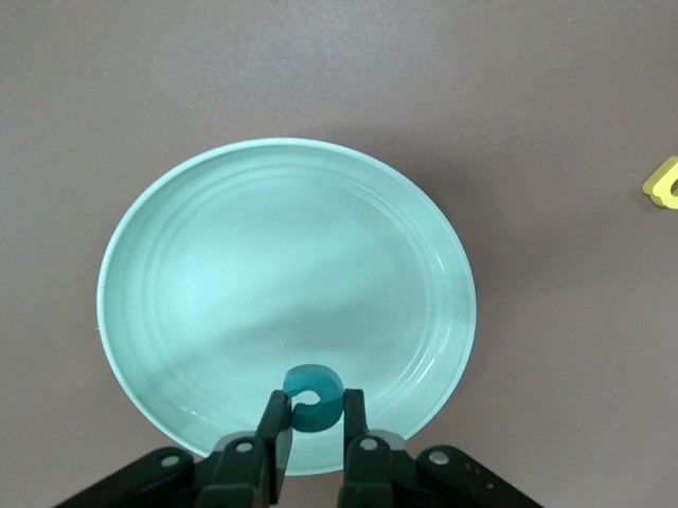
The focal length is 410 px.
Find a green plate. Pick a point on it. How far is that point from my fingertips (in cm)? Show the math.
Where the fingertips would meet: at (316, 413), depth ≈ 16.4 cm
Green plate: at (212, 275), depth ≈ 22.5 cm
Forward = object depth - fingertip depth = 22.5 - 16.4 = 6.1 cm
Right of the fingertips ≈ -6.1 cm
Down from the fingertips ≈ -5.3 cm
Straight-line distance = √(forward² + right² + down²) = √(6.1² + (-6.1)² + (-5.3)²) = 10.1 cm
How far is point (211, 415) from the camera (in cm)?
24.0
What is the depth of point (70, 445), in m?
0.27
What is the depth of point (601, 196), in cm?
22.8
